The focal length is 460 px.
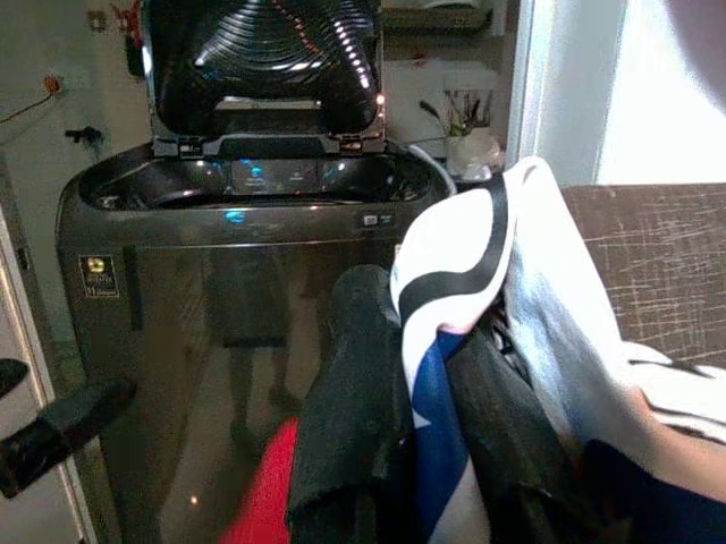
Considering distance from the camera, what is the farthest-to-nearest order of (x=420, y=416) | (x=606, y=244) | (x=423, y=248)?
1. (x=606, y=244)
2. (x=423, y=248)
3. (x=420, y=416)

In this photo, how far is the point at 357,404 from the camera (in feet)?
0.197

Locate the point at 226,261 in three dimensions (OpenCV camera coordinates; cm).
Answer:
(-16.9, -0.7, 56.6)

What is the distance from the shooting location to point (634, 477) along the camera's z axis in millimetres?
60

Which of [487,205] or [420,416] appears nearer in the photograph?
[420,416]

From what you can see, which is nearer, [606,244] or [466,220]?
[466,220]

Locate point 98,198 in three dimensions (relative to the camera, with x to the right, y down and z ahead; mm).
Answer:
(-341, -87, 588)

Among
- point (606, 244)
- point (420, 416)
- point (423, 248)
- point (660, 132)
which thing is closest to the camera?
point (420, 416)

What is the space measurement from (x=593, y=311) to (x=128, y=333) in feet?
1.974

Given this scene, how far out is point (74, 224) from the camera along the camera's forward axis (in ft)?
1.765

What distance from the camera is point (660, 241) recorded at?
0.258 metres

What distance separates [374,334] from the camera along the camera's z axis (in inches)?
2.71

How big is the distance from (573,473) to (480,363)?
0.057 ft

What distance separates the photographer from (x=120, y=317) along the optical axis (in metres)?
0.562

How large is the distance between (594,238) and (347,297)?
223 millimetres

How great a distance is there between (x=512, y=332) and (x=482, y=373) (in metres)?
0.015

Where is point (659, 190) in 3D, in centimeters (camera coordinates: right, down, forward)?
(17.4, -4.5, 26.9)

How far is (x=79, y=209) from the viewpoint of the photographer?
0.545 metres

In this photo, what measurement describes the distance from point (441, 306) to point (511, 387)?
0.014 metres

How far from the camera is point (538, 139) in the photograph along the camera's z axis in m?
0.569

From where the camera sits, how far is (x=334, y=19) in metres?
0.661

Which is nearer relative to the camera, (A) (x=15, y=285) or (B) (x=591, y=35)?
(B) (x=591, y=35)
